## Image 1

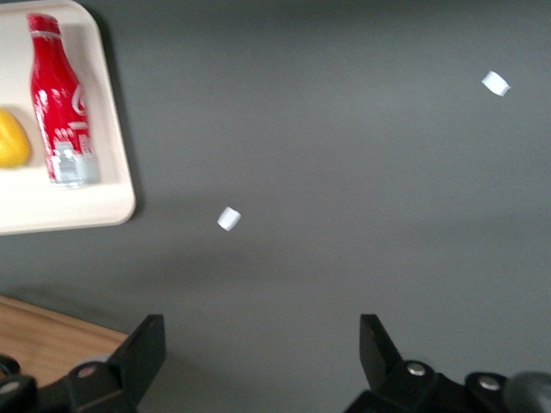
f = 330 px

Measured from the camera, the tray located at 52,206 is 44.8 cm away.
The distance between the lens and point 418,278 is 47.4 cm.
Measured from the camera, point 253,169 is 43.3 cm away.
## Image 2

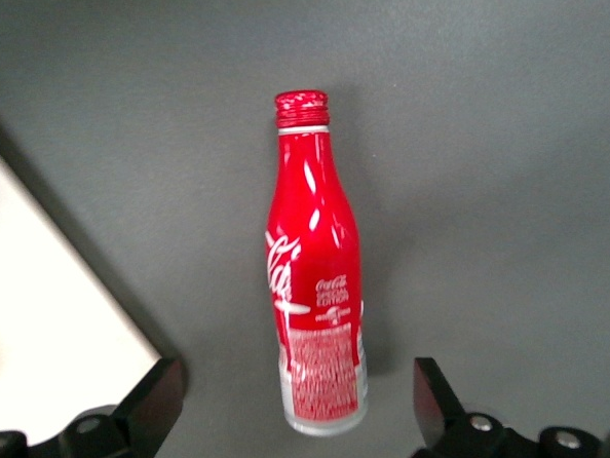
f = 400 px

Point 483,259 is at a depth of 24.6 cm.
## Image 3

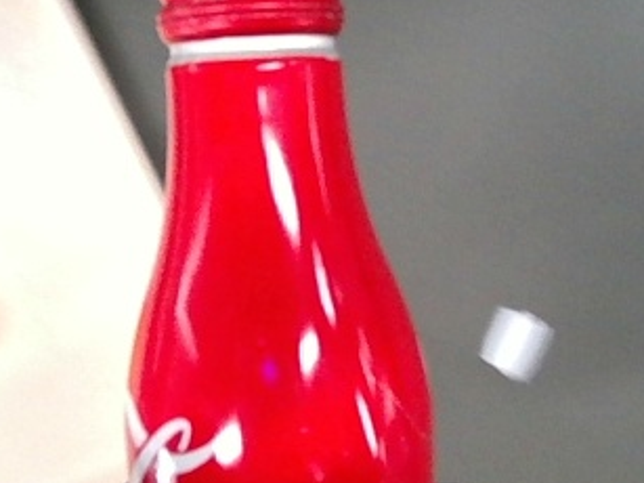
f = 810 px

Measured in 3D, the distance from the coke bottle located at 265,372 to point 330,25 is 5.1 cm.
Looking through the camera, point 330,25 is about 11.8 cm away.
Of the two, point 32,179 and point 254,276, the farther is point 32,179.
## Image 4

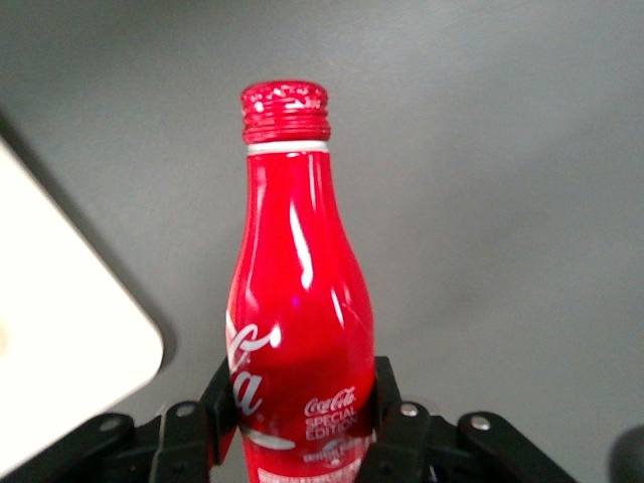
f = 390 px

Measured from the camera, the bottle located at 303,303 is 11.4 cm away.
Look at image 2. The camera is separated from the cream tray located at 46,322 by 27.2 cm.
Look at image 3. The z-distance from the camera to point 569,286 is 36.4 cm.
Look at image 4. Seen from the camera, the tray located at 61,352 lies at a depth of 33.5 cm.
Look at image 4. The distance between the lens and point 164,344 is 34.1 cm.
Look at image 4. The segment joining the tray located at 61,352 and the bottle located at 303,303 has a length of 32.5 cm.
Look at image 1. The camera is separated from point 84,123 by 39.9 cm.
